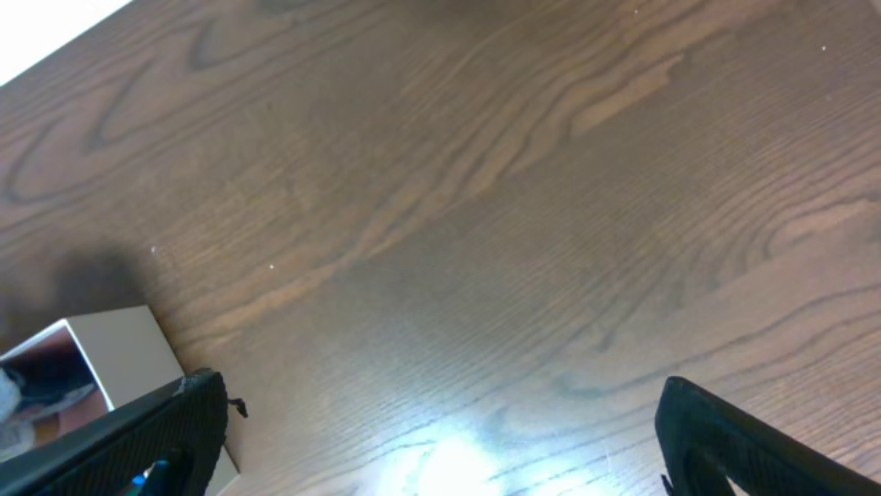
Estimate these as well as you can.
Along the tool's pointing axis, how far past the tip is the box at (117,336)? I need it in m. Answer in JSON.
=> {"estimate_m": 0.243}
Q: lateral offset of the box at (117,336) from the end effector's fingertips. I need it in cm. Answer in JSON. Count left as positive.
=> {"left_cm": 27.8}
